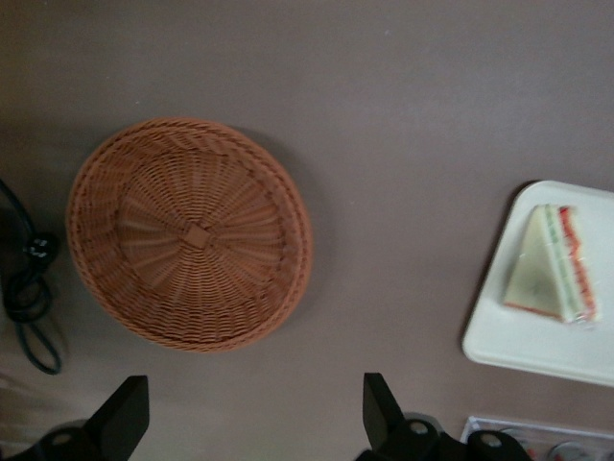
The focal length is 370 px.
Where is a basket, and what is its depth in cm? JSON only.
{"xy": [188, 233], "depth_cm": 47.1}
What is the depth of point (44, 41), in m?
0.43
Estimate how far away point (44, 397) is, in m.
0.58
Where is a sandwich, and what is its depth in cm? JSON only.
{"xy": [554, 263], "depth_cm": 46.8}
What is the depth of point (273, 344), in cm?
53.6
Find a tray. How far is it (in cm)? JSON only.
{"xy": [537, 351], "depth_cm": 52.5}
